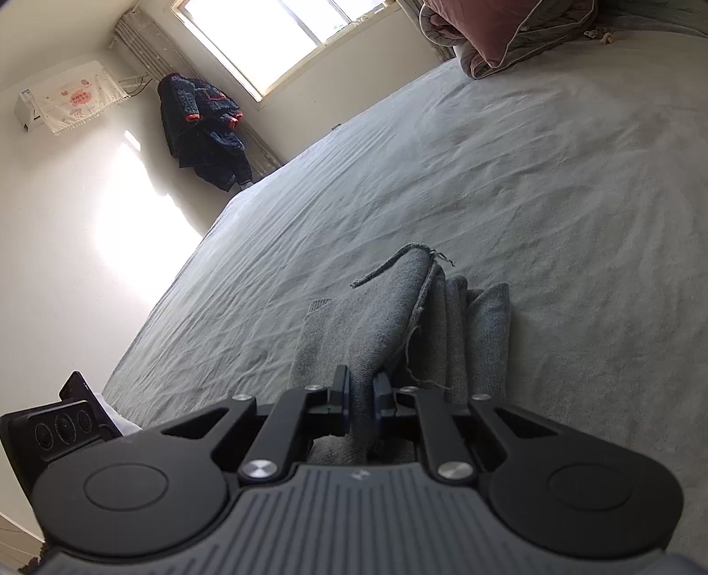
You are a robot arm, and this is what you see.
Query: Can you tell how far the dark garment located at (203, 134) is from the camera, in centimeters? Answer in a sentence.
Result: From the lens, the dark garment located at (203, 134) is about 216.0 centimeters away.
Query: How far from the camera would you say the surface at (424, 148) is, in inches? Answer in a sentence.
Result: The surface at (424, 148) appears at a camera distance of 21.7 inches.
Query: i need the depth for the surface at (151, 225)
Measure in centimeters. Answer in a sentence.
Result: The distance from the camera to the surface at (151, 225) is 196.7 centimeters.
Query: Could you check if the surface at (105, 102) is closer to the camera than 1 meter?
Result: no
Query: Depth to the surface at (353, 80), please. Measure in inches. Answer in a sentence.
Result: The estimated depth of the surface at (353, 80) from the camera is 83.8 inches.
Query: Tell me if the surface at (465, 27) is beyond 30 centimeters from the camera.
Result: yes
